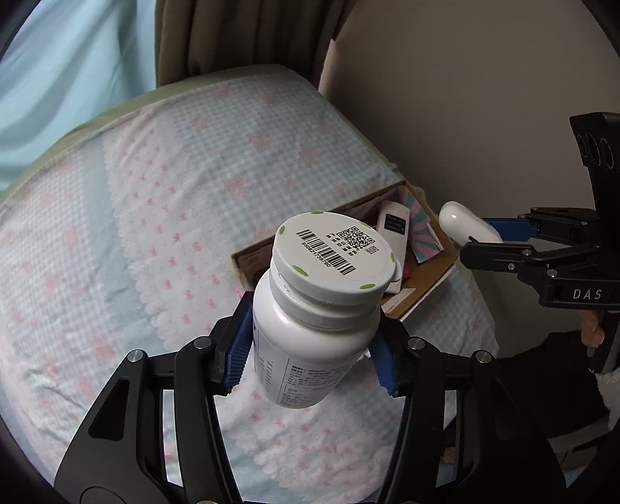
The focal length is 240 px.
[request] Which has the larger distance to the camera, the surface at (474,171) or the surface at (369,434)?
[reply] the surface at (474,171)
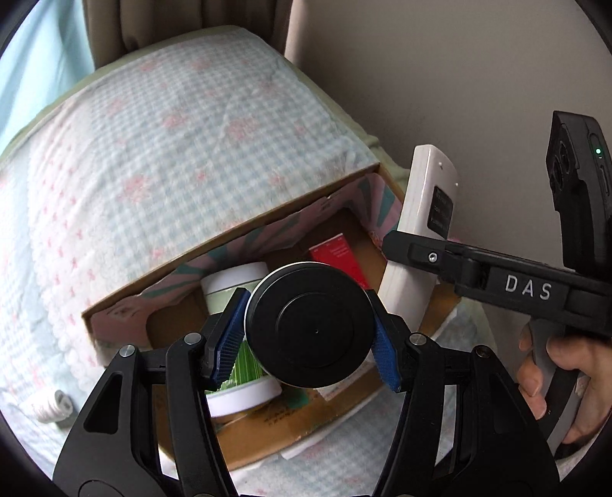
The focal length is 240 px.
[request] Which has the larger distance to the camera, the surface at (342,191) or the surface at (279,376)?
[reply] the surface at (342,191)
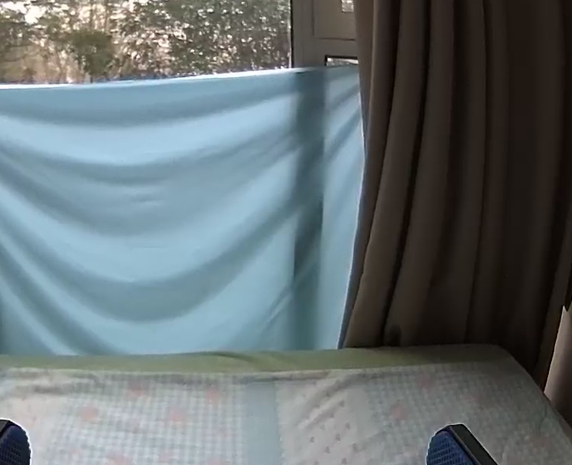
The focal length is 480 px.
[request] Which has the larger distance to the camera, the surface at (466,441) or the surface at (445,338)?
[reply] the surface at (445,338)
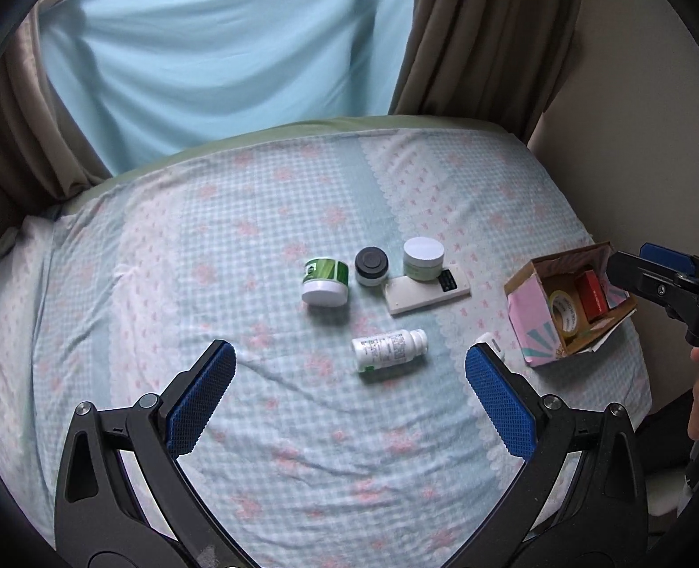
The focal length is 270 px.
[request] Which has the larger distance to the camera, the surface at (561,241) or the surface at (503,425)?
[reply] the surface at (561,241)
